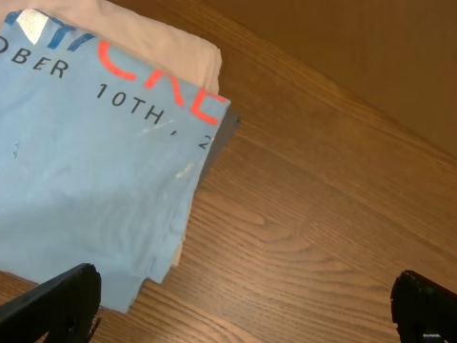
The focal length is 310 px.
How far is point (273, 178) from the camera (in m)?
0.40
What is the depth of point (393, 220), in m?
0.44
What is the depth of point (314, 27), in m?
0.41
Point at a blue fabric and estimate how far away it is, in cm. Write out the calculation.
Pixel: (70, 175)
Edge pixels: (27, 278), (98, 58)
Size in pixels = √((98 - 27)² + (278 - 58)²) = 231 px
Actual size ≈ 19.9 cm
Depth = focal length · actual size / size in pixels = 310 · 19.9 / 231 = 26.7 cm
